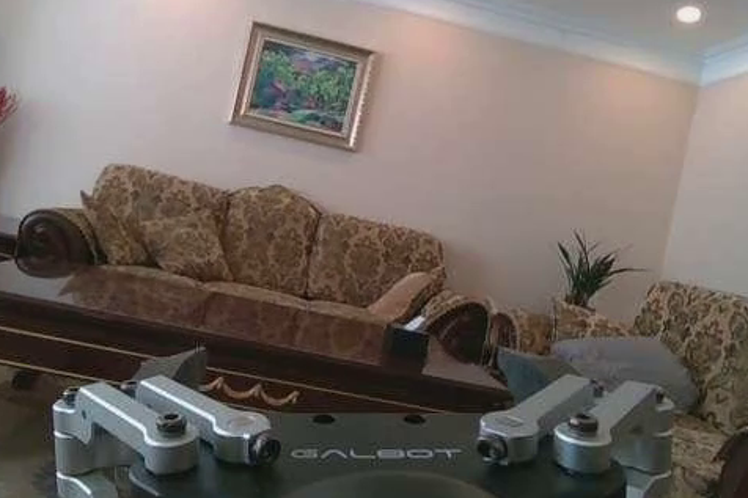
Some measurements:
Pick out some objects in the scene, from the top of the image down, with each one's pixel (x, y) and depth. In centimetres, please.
- framed painting: [293, 84], 381.5 cm
- floral throw pillow: [120, 242], 302.3 cm
- floral throw pillow: [189, 245], 323.7 cm
- floral patterned sofa: [280, 249], 351.2 cm
- green potted plant: [586, 270], 371.9 cm
- floral throw pillow: [571, 321], 263.3 cm
- gray cushion: [612, 362], 229.4 cm

